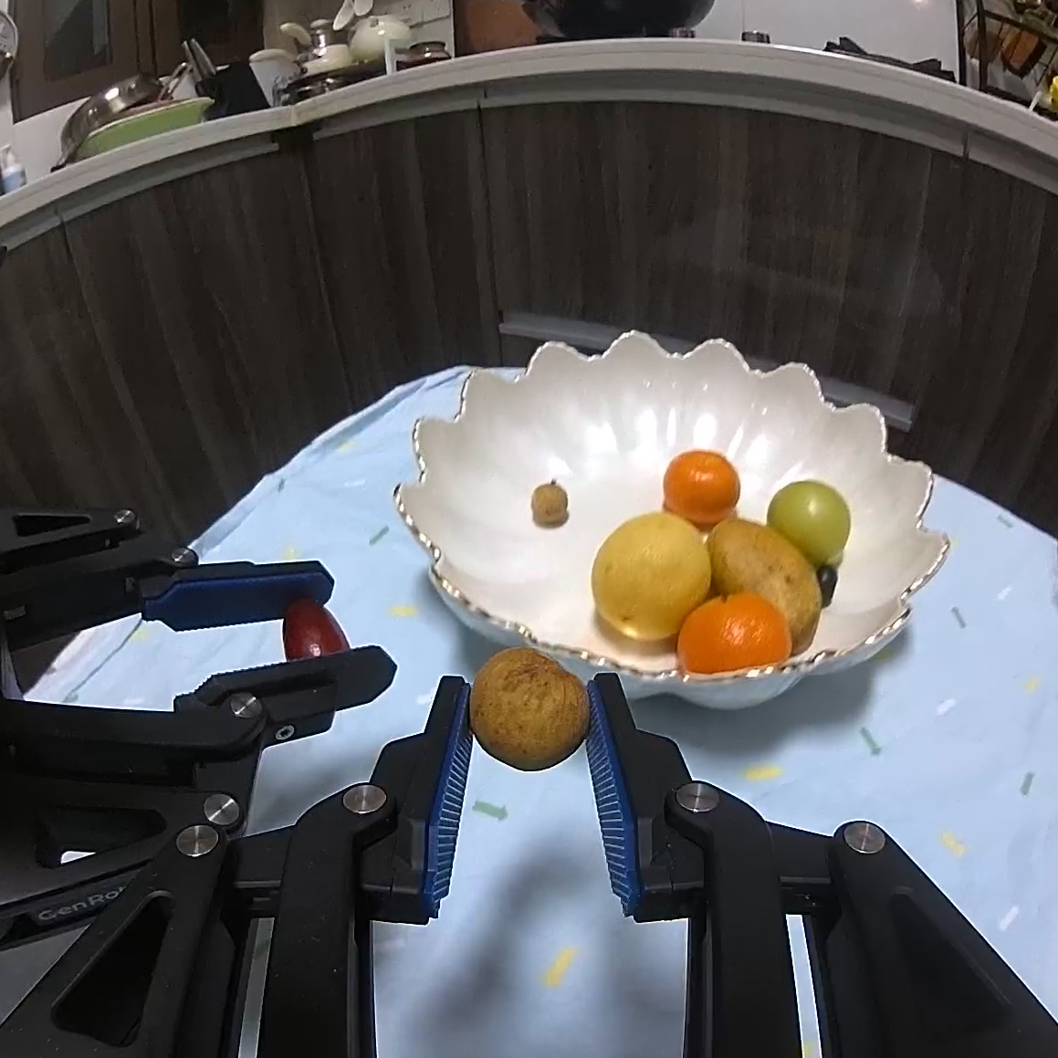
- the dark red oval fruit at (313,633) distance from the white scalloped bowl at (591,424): 273 mm
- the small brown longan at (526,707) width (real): 25 mm
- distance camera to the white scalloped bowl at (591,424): 377 mm
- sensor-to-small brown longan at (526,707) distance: 106 mm
